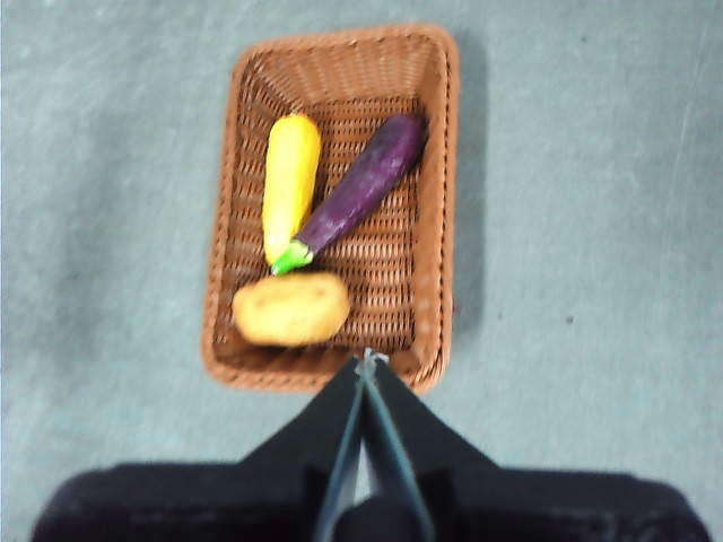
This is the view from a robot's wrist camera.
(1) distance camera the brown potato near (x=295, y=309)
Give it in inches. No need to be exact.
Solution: The brown potato near (x=295, y=309) is at a depth of 15 inches.
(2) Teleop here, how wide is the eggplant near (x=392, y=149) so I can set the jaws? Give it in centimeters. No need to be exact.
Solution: The physical width of the eggplant near (x=392, y=149) comes out to 3 centimeters.
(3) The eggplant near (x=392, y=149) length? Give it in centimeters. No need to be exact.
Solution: The longest side of the eggplant near (x=392, y=149) is approximately 15 centimeters.
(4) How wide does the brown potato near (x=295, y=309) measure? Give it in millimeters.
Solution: For the brown potato near (x=295, y=309), the width is 54 millimeters.
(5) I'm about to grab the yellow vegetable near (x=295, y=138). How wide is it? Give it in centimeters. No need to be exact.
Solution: For the yellow vegetable near (x=295, y=138), the width is 4 centimeters.
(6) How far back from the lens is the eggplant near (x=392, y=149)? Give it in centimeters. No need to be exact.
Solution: The eggplant near (x=392, y=149) has a depth from the camera of 41 centimeters.
